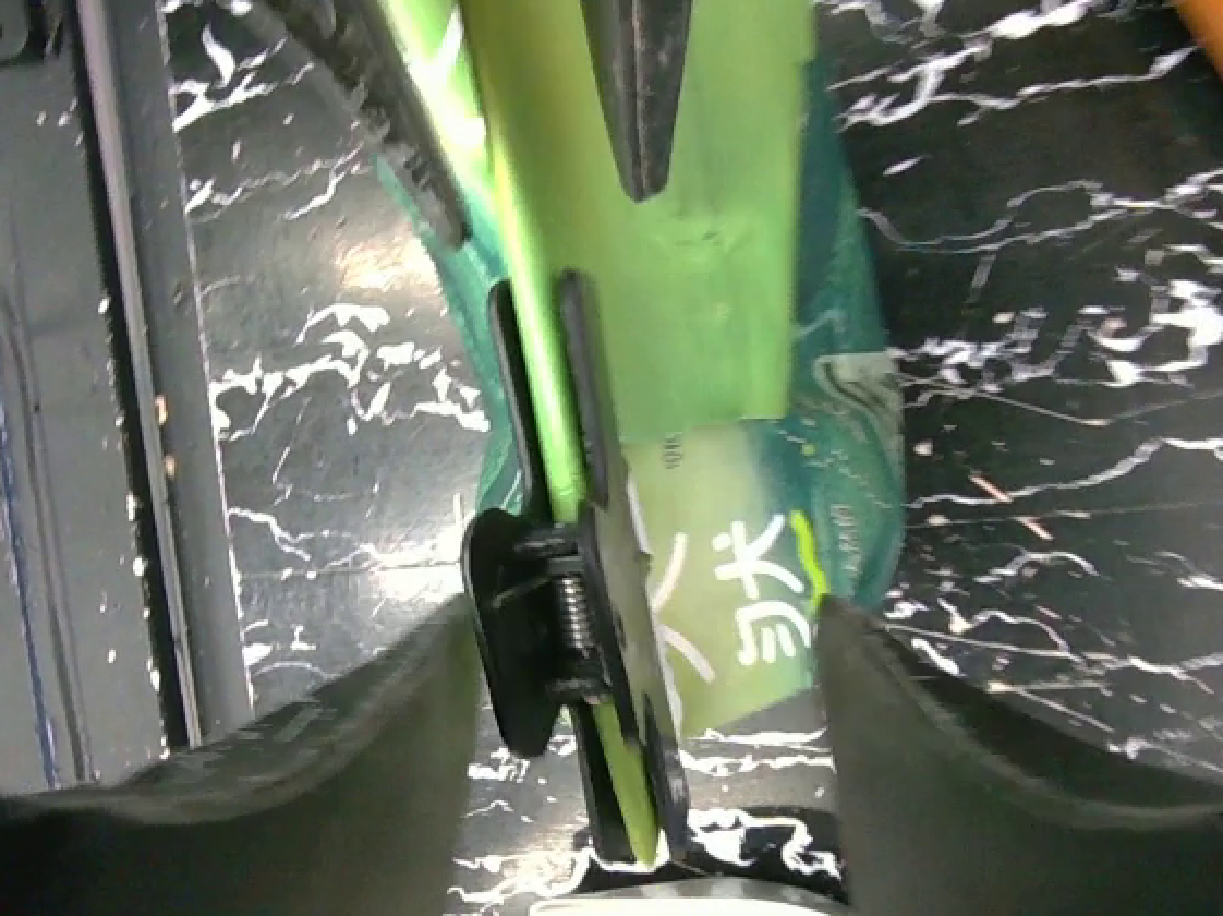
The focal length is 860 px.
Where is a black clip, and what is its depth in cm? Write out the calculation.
Location: (565, 631)
Edges: (509, 287), (604, 857)
Span in pixels = √((604 - 509)² + (857 - 287)²) = 578 px
Real span ≈ 9.5 cm
Distance from the camera = focal length × real span / span in pixels = 860 × 9.5 / 578 = 14.1 cm
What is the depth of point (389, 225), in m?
0.341
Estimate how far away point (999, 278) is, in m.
0.305
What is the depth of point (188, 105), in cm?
35.2
